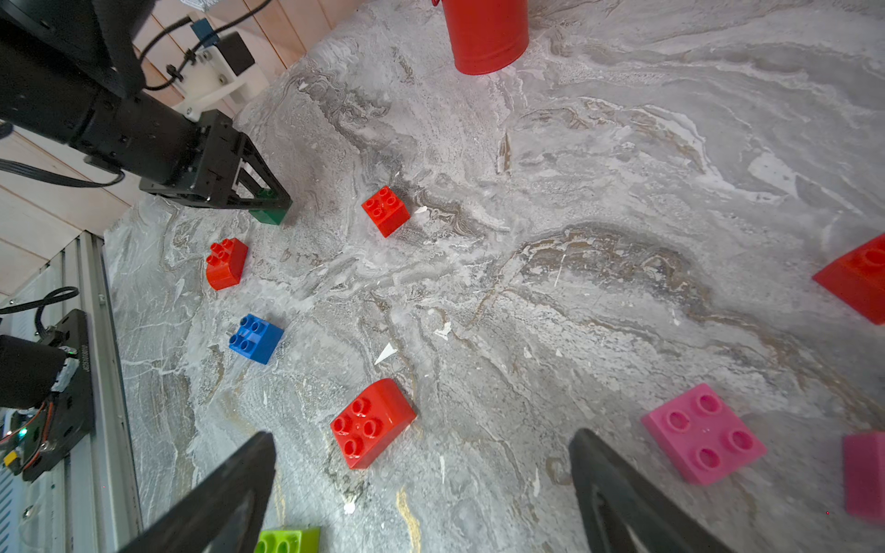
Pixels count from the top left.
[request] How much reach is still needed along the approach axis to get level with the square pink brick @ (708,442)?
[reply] 36 mm forward.
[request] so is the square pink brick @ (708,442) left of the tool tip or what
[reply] No
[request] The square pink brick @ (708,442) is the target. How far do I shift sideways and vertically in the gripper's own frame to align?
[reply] 134 mm right / 45 mm down.
